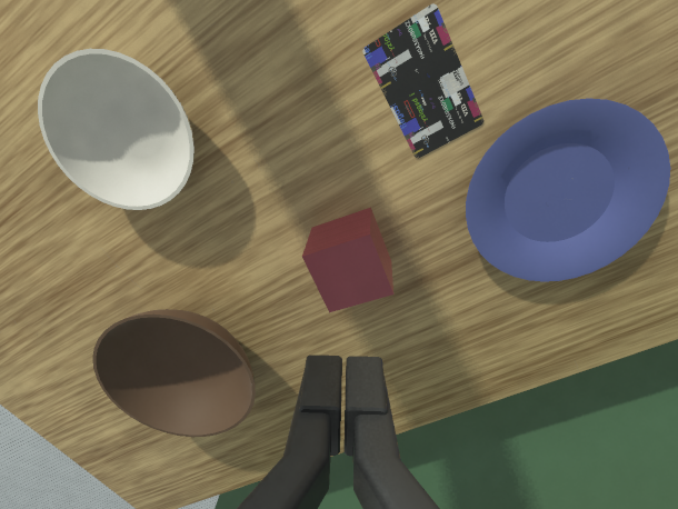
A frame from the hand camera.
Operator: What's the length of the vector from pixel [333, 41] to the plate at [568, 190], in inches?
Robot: My estimate is 8.0 in.
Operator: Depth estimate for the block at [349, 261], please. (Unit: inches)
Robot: Roughly 11.6 in.
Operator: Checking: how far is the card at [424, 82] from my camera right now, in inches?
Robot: Estimated at 11.1 in.
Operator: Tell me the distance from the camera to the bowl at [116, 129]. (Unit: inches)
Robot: I'd say 12.3 in.
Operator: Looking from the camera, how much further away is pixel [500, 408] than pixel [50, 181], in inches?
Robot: Just about 7.9 in.
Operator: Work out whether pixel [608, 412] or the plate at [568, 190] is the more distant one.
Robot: Looks like pixel [608, 412].
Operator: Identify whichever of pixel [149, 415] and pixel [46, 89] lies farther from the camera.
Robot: Pixel [149, 415] is the farther one.
